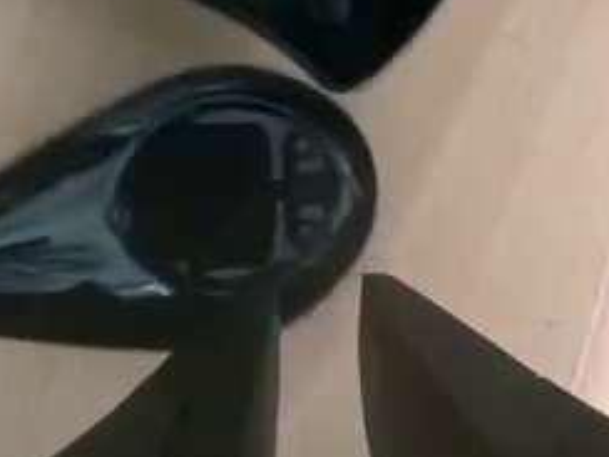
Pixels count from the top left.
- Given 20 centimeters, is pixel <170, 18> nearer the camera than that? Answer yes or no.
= Yes
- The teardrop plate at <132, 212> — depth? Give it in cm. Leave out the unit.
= 13.9
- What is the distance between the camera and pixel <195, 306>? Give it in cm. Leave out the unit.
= 14.4
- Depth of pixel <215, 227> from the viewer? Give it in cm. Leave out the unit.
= 14.4
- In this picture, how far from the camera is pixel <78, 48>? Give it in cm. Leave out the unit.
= 14.5
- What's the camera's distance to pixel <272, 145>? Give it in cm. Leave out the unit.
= 14.7
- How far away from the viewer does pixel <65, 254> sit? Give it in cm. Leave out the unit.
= 13.4
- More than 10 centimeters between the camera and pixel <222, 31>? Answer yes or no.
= Yes
